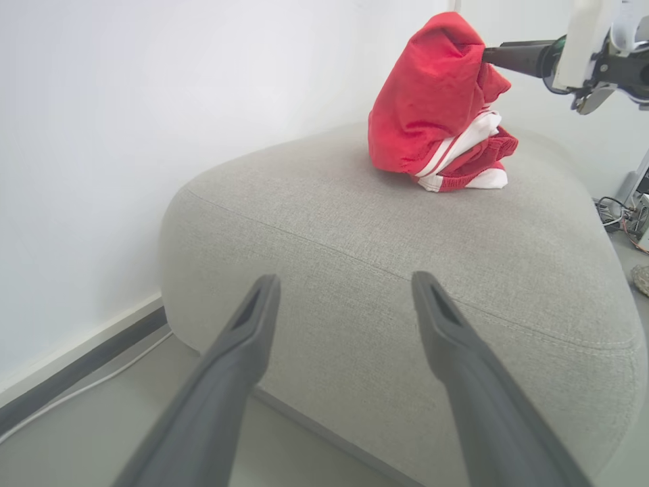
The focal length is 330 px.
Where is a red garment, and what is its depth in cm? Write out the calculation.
Location: (440, 141)
Opposite edges: (388, 78), (497, 124)
Size in the image = √((497 - 388)² + (124 - 78)²) = 118 px
True size ≈ 13.3 cm
Depth = focal length · true size / size in the image = 330 · 13.3 / 118 = 37.2 cm
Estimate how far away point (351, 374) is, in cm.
34.1
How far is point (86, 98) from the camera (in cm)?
40.5
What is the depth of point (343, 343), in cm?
33.4
